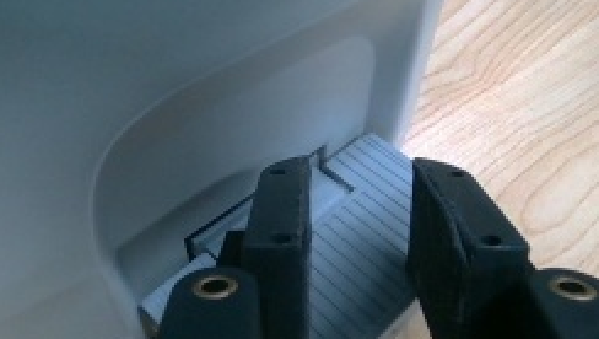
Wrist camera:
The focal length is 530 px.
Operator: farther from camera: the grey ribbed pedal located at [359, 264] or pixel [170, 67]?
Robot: The grey ribbed pedal located at [359, 264].
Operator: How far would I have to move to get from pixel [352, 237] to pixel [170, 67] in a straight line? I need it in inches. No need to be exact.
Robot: Roughly 2 inches.
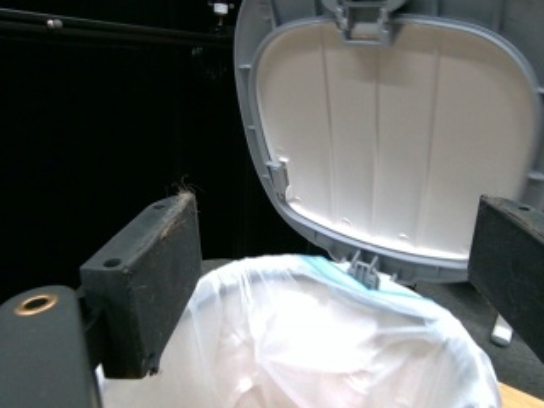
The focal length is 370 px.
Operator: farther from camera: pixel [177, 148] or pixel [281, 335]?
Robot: Pixel [177, 148].
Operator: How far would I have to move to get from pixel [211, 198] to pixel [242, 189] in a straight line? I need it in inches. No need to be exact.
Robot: Roughly 6 inches.
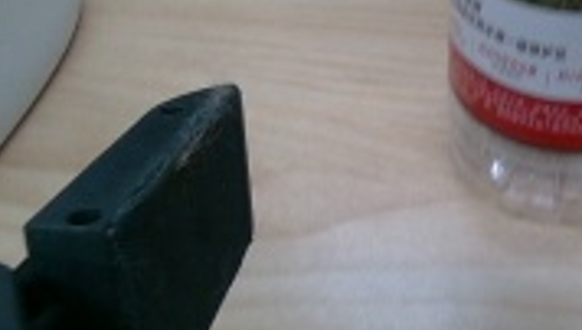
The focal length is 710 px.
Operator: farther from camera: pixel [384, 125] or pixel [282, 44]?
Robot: Pixel [282, 44].
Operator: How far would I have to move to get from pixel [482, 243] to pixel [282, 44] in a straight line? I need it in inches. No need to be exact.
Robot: Roughly 4 inches.
